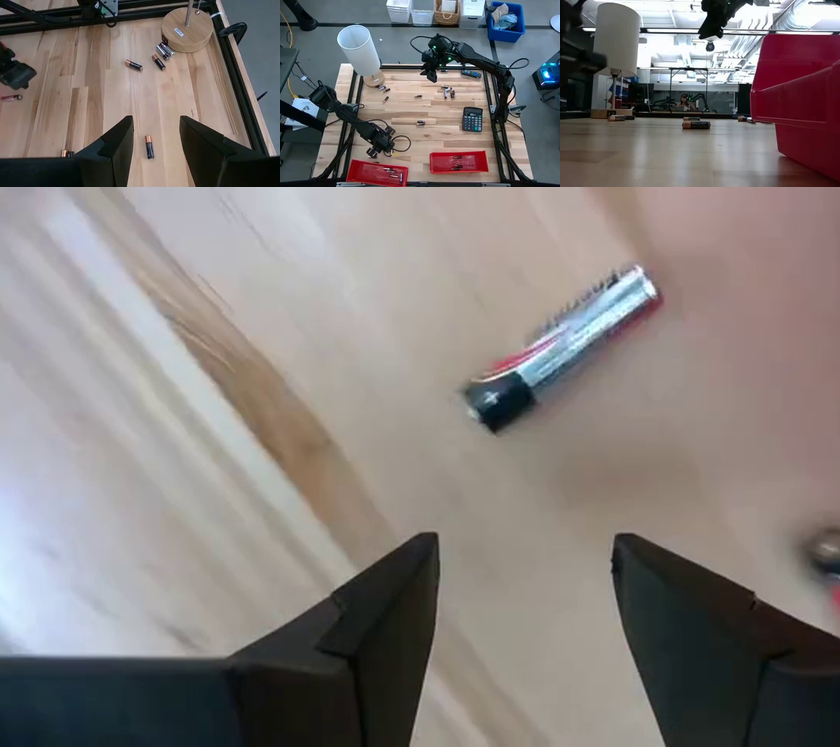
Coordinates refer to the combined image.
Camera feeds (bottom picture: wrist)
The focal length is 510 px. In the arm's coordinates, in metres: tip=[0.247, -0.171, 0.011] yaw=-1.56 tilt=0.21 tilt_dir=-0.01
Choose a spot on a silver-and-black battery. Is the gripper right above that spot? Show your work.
Silver-and-black battery: at (562, 347)
Going straight down, the gripper lands at: (522, 518)
Offset right in the image ≈ 0.012 m
Offset up in the image ≈ 0.048 m
Image right, in the arm's axes = (cos(yaw), sin(yaw)) = (cos(-1.56), sin(-1.56)) = (0.011, -1.000)
Image up, in the arm's axes = (-sin(yaw), cos(yaw)) = (1.000, 0.011)
Move = offset right · image right + offset up · image up = 0.012 · (0.011, -1.000) + 0.048 · (1.000, 0.011) = (0.048, -0.011) m
Goal = tip + move = (0.247, -0.171) + (0.048, -0.011) = (0.295, -0.182) m
Length of the move = √(0.048² + (-0.011)²) = 0.049 m
Lined up (within 0.02 m)? 0.049 ≥ 0.02, so no
